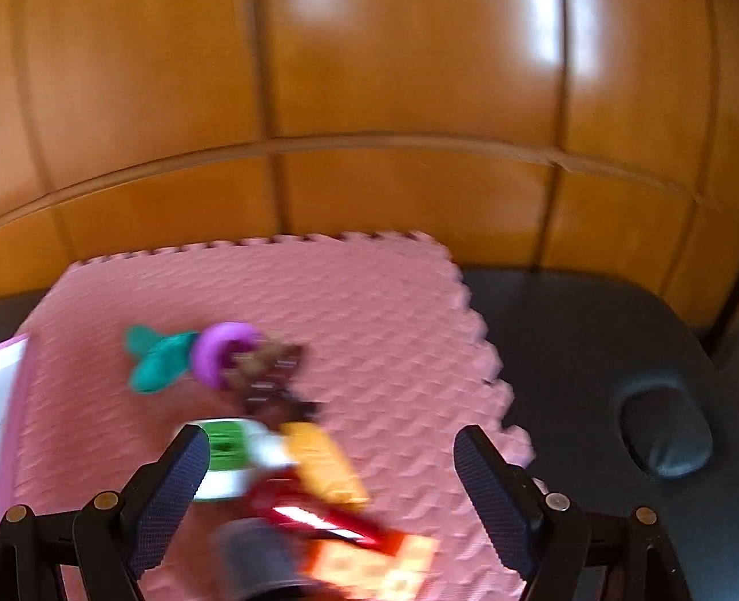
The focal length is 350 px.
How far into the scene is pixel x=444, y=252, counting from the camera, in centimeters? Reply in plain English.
Relative to the camera, pixel x=444, y=252 sits at a depth of 44.1 centimeters.
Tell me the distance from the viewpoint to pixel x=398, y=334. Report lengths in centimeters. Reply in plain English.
Pixel x=398, y=334 lies at roughly 32.1 centimeters from the camera.
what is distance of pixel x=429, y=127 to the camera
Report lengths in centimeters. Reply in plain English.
The camera is separated from pixel x=429, y=127 by 39.6 centimeters.
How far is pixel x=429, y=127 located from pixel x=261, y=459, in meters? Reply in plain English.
The distance separating pixel x=429, y=127 and pixel x=261, y=459 is roughly 0.398 meters.
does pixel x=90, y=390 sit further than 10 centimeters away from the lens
Yes
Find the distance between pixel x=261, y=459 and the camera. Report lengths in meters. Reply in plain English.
The z-distance from the camera to pixel x=261, y=459 is 0.179 meters.
